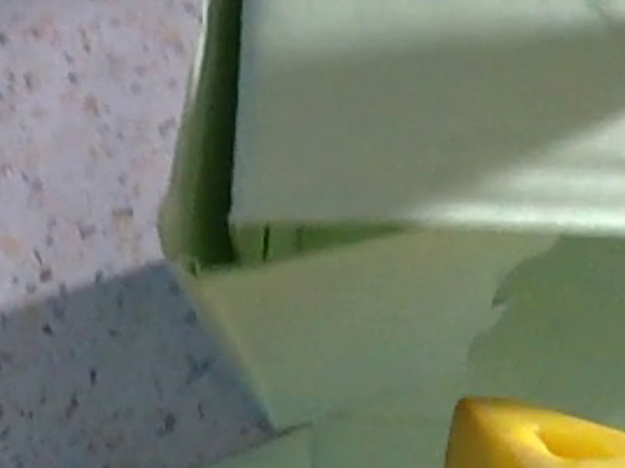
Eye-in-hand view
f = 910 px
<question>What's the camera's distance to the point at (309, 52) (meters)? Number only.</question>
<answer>0.091</answer>
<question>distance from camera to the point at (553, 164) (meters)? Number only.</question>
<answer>0.087</answer>
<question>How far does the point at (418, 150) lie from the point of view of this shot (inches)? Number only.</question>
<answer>3.4</answer>
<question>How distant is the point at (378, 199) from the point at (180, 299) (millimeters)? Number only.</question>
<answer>107</answer>
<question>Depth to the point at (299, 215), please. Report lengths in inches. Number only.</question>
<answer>3.4</answer>
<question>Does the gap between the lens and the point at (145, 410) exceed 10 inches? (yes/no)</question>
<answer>no</answer>
